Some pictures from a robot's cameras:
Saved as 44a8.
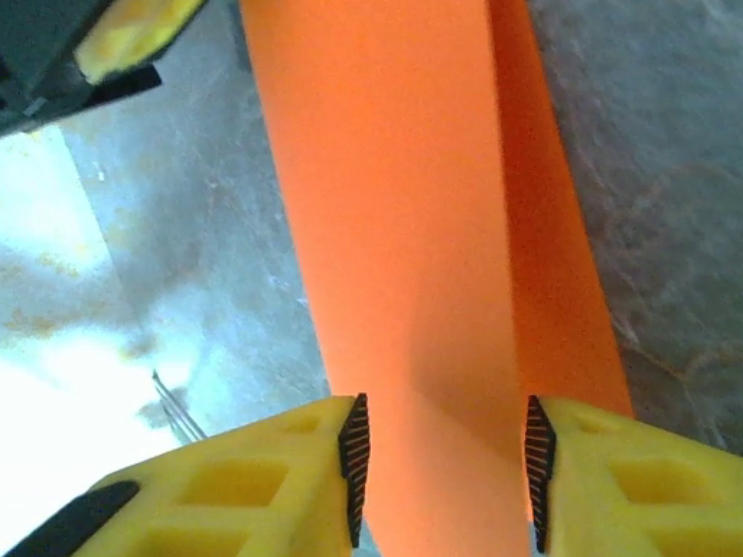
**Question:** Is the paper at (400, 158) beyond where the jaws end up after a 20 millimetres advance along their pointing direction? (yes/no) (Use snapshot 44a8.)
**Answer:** yes

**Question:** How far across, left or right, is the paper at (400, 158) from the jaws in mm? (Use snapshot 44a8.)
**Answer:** 10 left

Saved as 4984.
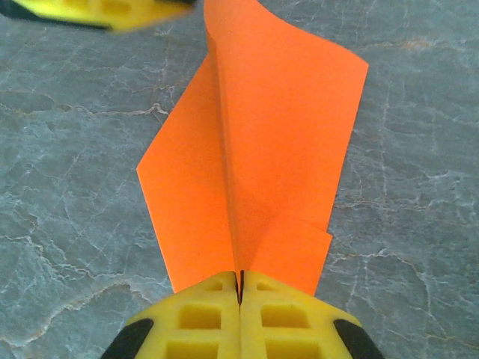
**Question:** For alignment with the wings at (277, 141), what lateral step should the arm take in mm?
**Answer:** 16 right

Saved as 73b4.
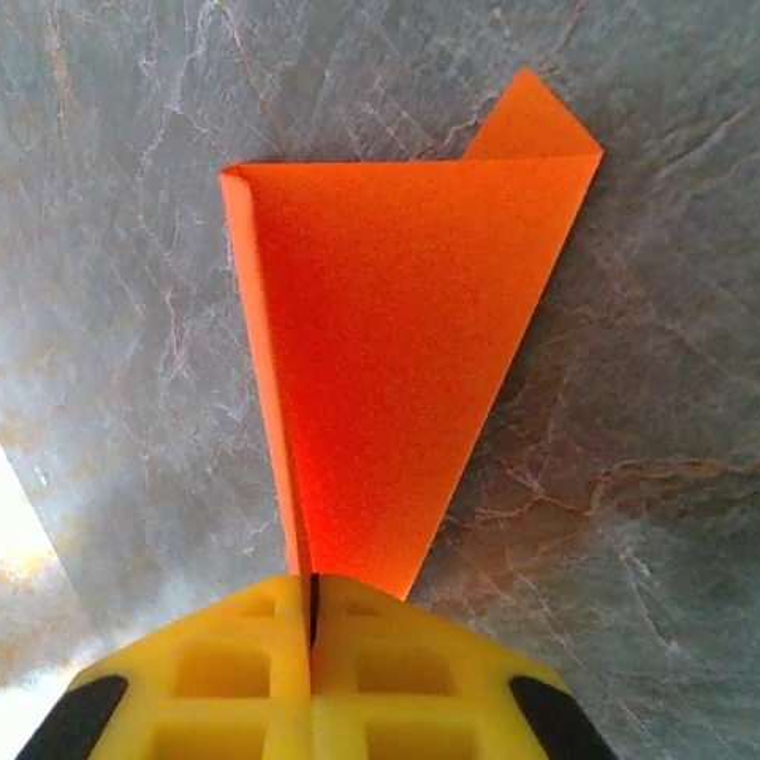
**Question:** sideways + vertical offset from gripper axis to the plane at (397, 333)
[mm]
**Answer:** 13 right, 35 up

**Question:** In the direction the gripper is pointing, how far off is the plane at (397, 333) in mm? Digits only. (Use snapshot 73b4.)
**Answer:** 23

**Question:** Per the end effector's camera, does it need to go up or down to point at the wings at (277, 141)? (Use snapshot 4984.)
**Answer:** up

